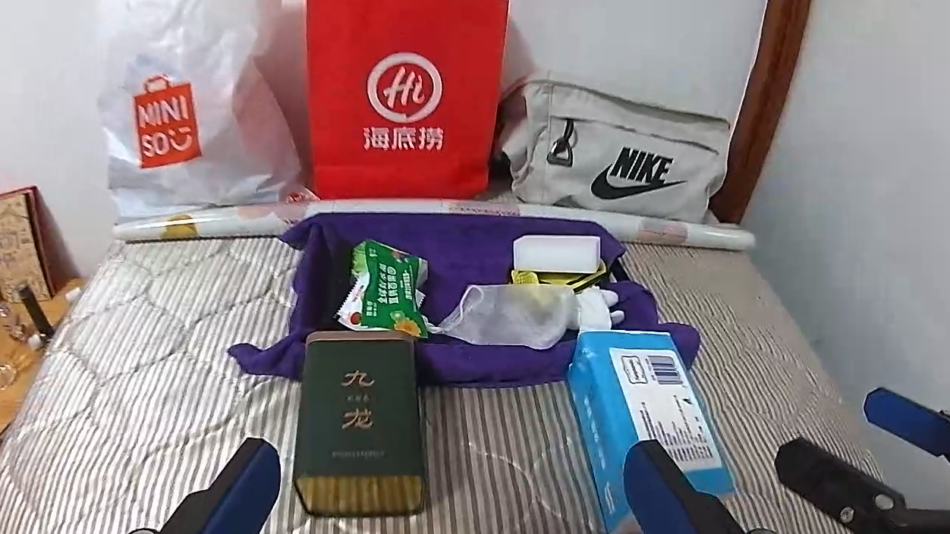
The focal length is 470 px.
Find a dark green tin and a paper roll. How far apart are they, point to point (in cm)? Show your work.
Dark green tin: at (361, 420), depth ≈ 27.9 cm
Paper roll: at (216, 226), depth ≈ 49.0 cm
Offset across the image ≈ 27.9 cm
Depth offset = 49.0 − 27.9 = 21.1 cm
Total distance = √(offset across the image² + depth offset²) = √(27.9² + 21.1²) = 35.0 cm
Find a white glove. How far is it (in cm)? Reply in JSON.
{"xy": [601, 310], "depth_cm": 41.2}
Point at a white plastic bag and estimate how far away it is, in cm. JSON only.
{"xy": [187, 92], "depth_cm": 39.5}
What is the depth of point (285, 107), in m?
0.538
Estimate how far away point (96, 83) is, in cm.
48.1
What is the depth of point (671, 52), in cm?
59.5
